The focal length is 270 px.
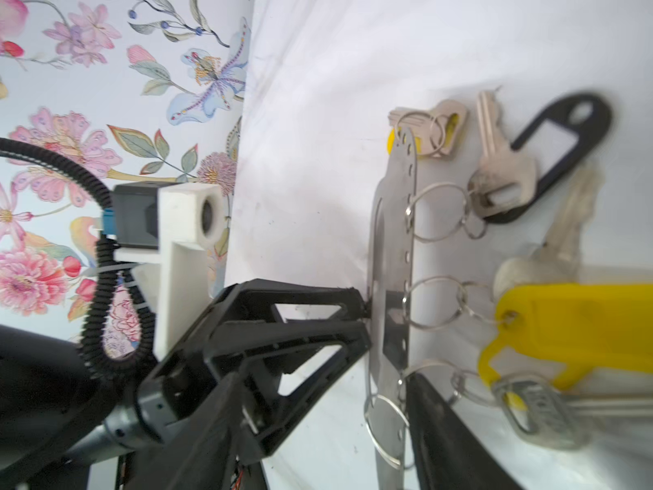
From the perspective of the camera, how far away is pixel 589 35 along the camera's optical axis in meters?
0.088

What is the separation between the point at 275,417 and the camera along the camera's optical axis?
145 millimetres

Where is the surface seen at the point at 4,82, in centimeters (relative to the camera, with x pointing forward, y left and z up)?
(40.3, 50.0, 23.6)

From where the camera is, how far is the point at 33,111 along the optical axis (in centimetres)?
42.8

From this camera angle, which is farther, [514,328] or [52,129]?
[52,129]

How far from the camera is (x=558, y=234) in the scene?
0.096 m

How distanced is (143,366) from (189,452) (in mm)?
129

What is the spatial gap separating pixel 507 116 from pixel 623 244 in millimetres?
57

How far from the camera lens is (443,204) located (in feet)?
0.442

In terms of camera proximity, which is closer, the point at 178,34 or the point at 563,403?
the point at 563,403

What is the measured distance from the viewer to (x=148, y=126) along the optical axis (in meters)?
0.506

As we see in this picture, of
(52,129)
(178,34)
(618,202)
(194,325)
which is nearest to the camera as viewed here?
(618,202)

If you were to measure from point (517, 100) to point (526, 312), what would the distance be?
0.077 meters

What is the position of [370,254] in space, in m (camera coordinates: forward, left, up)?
(0.169, -0.027, -0.005)

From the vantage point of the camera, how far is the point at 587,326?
7.7cm

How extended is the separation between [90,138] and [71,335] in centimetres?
36.4

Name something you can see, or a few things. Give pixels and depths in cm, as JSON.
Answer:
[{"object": "large yellow tag", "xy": [601, 327], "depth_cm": 7.5}, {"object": "keys", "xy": [495, 165], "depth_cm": 11.3}, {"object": "long key", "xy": [542, 407], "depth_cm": 9.3}, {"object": "black tag", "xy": [554, 140], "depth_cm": 9.6}]

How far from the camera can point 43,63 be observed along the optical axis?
41.7 centimetres
